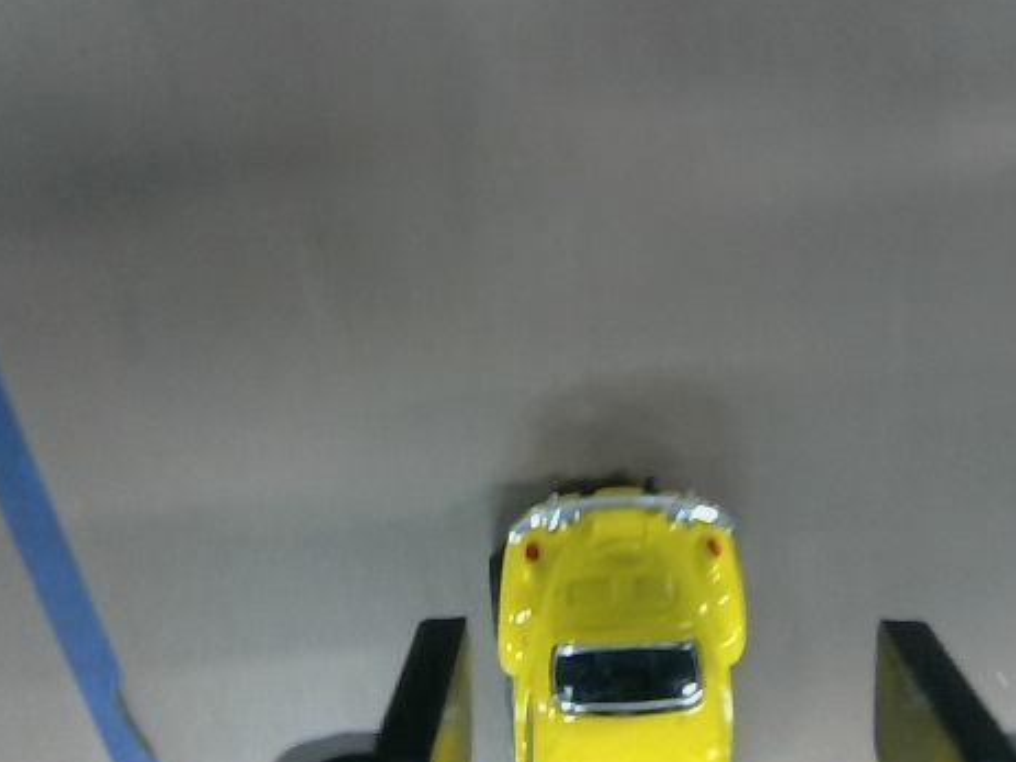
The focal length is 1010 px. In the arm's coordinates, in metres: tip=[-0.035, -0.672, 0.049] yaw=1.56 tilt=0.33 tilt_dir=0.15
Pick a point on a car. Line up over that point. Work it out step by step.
Car: pixel (615, 578)
Going straight down, the gripper lands at: (653, 582)
Gap right in the image ≈ -0.006 m
Gap up in the image ≈ -0.001 m
Image right, in the arm's axes = (cos(yaw), sin(yaw)) = (cos(1.56), sin(1.56)) = (0.011, 1.000)
Image up, in the arm's axes = (-sin(yaw), cos(yaw)) = (-1.000, 0.011)
Move = gap right × image right + gap up × image up = -0.006 × (0.011, 1.000) + (-0.001) × (-1.000, 0.011) = (0.001, -0.006) m
Goal = tip + move = (-0.035, -0.672) + (0.001, -0.006) = (-0.034, -0.678) m
Length of the move = √(0.001² + (-0.006)²) = 0.006 m
Lined up before moving (within 0.02 m)? 0.006 < 0.02, so yes
